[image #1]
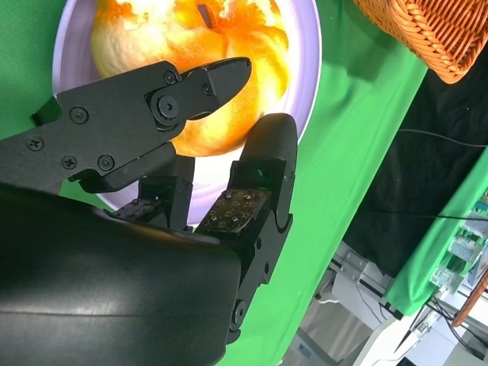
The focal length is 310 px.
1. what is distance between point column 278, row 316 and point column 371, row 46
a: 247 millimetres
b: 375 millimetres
b
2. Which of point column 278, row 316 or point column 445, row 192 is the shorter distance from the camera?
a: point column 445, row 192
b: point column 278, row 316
b
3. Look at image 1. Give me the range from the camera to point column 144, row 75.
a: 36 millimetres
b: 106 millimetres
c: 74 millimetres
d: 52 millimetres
b
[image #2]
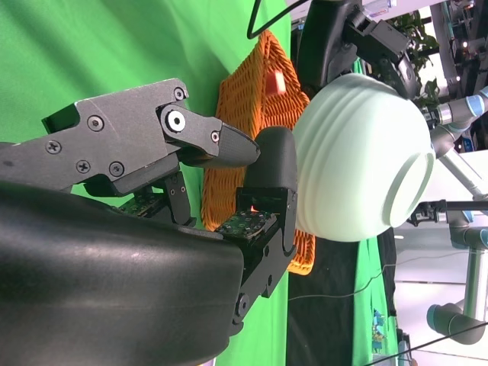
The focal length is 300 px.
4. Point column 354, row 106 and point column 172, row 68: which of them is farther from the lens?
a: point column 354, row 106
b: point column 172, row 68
b
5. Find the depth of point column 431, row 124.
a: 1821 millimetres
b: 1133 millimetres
b
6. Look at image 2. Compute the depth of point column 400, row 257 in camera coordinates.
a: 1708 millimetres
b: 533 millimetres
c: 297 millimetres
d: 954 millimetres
a
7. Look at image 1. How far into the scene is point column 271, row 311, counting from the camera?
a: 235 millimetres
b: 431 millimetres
b
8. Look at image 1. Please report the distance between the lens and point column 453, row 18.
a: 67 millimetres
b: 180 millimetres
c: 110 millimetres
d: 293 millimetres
d
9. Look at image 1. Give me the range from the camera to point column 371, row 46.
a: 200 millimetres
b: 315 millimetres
b
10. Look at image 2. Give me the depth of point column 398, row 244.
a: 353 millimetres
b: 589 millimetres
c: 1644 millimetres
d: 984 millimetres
c
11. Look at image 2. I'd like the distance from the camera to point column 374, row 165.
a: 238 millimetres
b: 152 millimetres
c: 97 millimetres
a
